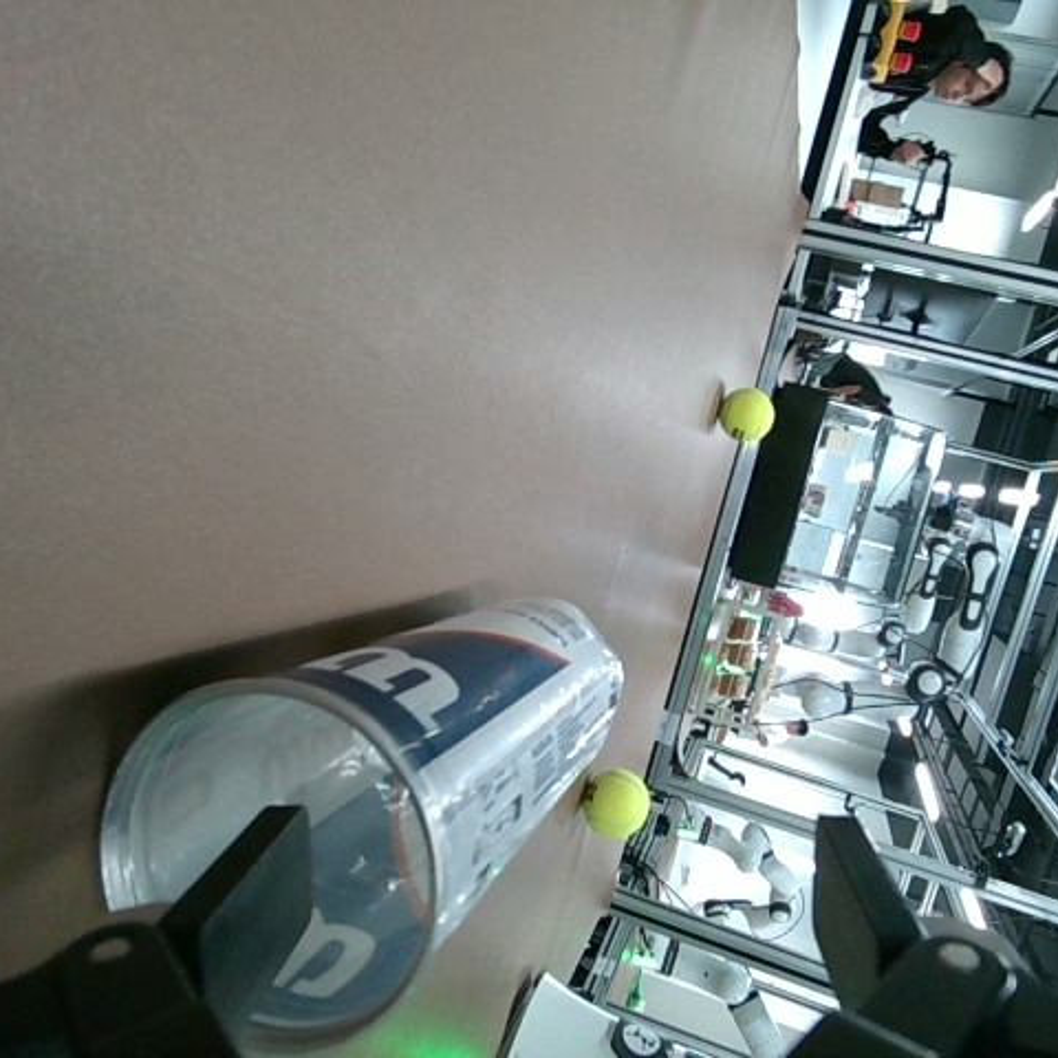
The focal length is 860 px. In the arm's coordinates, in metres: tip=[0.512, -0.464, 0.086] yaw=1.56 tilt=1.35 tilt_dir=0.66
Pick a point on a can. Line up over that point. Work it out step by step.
Can: pixel (483, 746)
Spot straight below the gripper: (187, 726)
Gap right in the picture ≈ 0.025 m
Gap up in the picture ≈ -0.026 m
Picture right, in the arm's axes = (cos(yaw), sin(yaw)) = (cos(1.56), sin(1.56)) = (0.011, 1.000)
Picture up, in the arm's axes = (-sin(yaw), cos(yaw)) = (-1.000, 0.011)
Move = gap right · picture right + gap up · picture up = 0.025 · (0.011, 1.000) + (-0.026) · (-1.000, 0.011) = (0.026, 0.025) m
Goal = tip + move = (0.512, -0.464) + (0.026, 0.025) = (0.538, -0.439) m
Length of the move = √(0.026² + 0.025²) = 0.036 m
Lined up before the move (within 0.02 m)? 0.036 ≥ 0.02, so no
